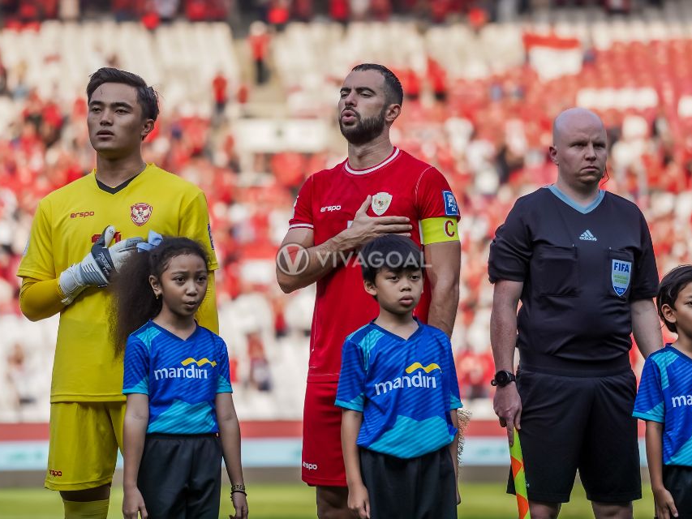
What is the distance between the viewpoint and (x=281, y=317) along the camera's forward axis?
85.3 feet

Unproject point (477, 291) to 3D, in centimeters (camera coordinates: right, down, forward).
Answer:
(160, 39, 2668)

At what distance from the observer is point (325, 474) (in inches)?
323

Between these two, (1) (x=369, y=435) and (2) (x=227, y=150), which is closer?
(1) (x=369, y=435)

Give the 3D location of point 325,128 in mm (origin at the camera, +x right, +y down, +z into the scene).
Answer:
(-285, -1840, 30861)

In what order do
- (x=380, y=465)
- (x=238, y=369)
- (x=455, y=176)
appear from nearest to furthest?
(x=380, y=465)
(x=238, y=369)
(x=455, y=176)

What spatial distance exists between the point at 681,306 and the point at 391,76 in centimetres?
156

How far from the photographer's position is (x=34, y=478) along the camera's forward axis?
59.1 ft

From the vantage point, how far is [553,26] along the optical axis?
33.4 m

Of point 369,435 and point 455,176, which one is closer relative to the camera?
point 369,435

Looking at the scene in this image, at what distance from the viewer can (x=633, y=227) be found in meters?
8.61

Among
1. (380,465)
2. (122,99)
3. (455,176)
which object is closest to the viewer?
(380,465)

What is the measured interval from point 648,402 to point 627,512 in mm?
689

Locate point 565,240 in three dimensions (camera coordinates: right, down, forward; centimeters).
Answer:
(84, -7, 843)

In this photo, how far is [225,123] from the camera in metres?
30.8

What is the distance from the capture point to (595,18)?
3374 cm

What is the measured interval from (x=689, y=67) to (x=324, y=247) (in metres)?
24.7

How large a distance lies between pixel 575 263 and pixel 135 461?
80.4 inches

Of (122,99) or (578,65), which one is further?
(578,65)

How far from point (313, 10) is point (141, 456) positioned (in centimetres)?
2676

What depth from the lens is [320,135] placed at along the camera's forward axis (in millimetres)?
30611

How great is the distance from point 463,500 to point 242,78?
16.9 m

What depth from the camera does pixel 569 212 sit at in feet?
28.0
